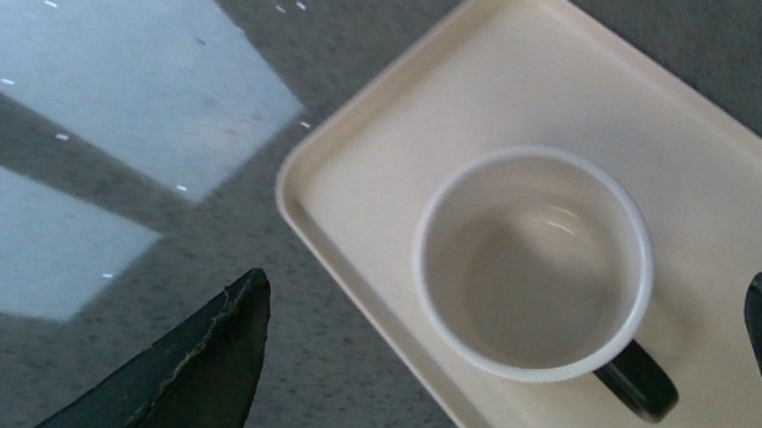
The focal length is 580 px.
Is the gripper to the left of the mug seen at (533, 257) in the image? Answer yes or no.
Yes
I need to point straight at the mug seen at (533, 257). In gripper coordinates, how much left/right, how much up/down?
Right by 3.5 cm, down by 15.5 cm
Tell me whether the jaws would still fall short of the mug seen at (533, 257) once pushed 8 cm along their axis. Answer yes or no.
Yes
